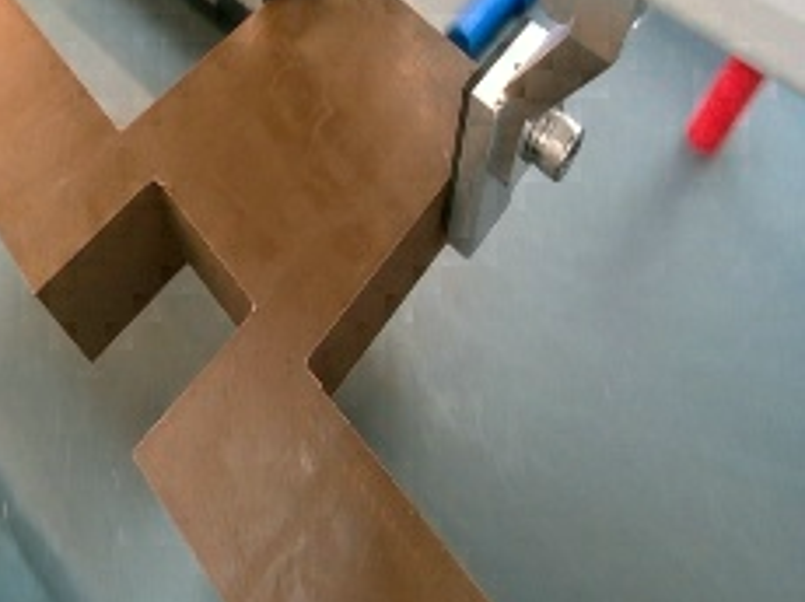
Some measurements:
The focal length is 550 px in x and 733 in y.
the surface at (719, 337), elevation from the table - 0.0 cm.
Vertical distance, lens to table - 18.0 cm.
